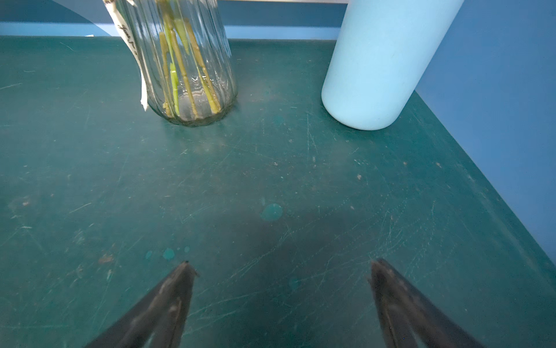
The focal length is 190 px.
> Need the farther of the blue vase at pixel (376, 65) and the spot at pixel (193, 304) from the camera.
blue vase at pixel (376, 65)
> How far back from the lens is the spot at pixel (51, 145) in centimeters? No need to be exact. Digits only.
21
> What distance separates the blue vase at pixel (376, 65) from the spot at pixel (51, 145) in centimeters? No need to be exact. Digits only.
35
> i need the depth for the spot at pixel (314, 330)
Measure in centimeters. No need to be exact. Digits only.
13
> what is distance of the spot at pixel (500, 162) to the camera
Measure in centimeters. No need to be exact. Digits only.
21
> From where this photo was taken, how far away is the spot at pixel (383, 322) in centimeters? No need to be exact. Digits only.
8
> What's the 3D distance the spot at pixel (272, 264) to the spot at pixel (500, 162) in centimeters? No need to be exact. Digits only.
27
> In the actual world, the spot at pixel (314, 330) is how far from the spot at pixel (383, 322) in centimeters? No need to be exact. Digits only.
7
